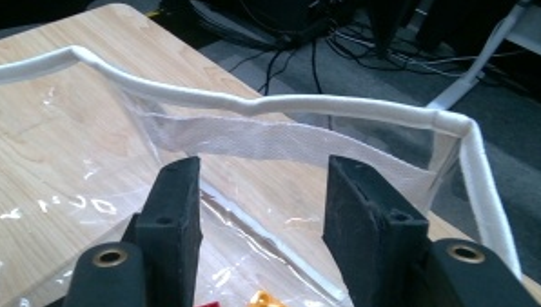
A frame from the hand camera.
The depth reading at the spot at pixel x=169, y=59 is 20 in.
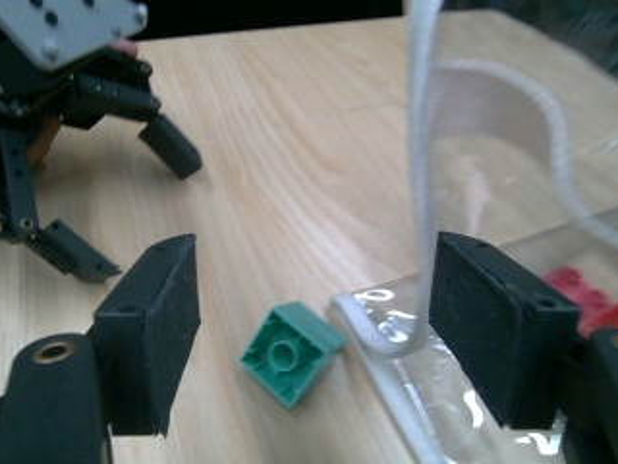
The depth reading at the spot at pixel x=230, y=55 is 15 in.
